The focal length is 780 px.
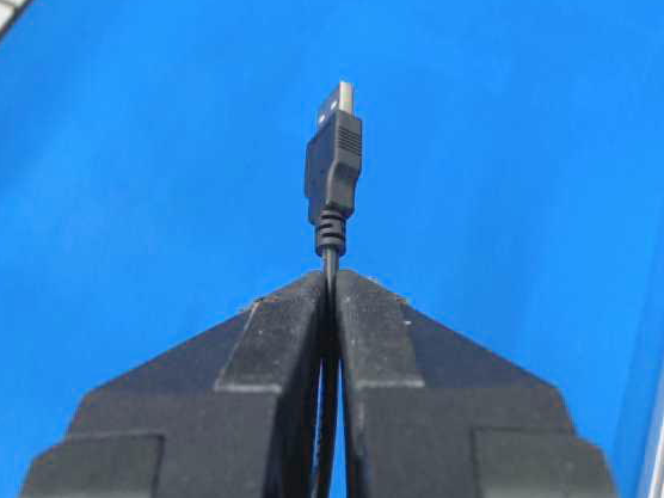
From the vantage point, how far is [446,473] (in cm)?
6.9

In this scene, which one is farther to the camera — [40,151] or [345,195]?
[40,151]

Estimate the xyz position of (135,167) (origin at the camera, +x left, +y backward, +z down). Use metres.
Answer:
(0.066, -0.260, -0.027)

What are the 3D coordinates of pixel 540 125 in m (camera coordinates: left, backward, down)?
(-0.075, -0.281, -0.044)

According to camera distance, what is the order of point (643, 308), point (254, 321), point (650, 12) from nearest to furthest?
point (254, 321) < point (643, 308) < point (650, 12)

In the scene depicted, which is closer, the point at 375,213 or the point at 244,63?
the point at 375,213

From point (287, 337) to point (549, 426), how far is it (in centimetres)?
4.1

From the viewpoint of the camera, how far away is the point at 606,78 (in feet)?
0.964

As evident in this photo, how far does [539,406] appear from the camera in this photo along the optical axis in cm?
7.8

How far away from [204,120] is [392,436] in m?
0.213

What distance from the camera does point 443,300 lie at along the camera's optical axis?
0.245m

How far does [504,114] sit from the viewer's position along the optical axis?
282 mm

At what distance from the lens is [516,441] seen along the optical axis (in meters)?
0.073

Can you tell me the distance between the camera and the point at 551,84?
0.291m

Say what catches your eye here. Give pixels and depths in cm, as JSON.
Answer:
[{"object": "plug", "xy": [332, 158], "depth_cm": 16.6}]

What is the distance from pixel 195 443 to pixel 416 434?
0.021 metres

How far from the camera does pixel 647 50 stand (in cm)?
30.2

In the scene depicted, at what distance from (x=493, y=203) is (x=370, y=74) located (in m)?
0.067
